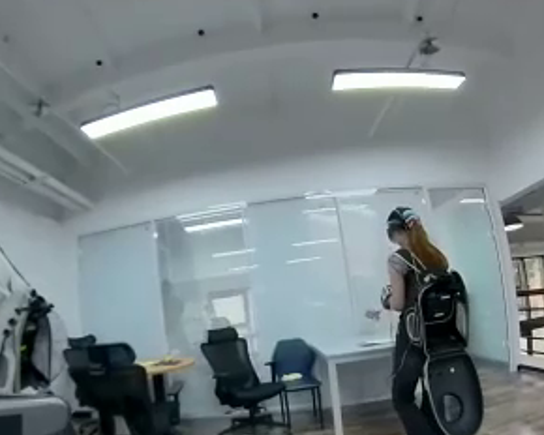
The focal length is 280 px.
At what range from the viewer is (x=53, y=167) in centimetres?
306.0

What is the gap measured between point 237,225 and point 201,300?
3.111ft

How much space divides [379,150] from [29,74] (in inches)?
156.06

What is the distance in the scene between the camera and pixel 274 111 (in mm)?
3678

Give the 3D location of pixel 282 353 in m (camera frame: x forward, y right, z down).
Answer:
(2.615, 0.129, 1.351)

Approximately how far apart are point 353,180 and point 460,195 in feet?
4.795

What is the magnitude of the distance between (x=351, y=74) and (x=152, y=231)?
2.597m

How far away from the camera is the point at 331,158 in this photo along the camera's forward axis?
3.494m

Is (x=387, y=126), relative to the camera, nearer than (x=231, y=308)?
No

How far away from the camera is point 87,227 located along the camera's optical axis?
3254 millimetres

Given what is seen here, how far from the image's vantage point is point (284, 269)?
3073 millimetres

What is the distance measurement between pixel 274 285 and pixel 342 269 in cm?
76.4

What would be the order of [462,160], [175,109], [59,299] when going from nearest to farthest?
[175,109] < [59,299] < [462,160]

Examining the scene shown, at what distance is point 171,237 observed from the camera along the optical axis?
10.547ft

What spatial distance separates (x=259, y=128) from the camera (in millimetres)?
3618

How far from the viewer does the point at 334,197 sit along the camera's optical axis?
10.926 ft

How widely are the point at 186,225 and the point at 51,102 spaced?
2.064 metres

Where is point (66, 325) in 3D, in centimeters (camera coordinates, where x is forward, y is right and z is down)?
(266.8, -246.1, 115.7)

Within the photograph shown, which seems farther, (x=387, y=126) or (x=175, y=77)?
(x=387, y=126)

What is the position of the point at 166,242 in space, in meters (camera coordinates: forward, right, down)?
(3.193, -1.239, 0.260)

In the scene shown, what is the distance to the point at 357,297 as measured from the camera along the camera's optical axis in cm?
294.6

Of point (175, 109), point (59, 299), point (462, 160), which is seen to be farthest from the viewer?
point (462, 160)
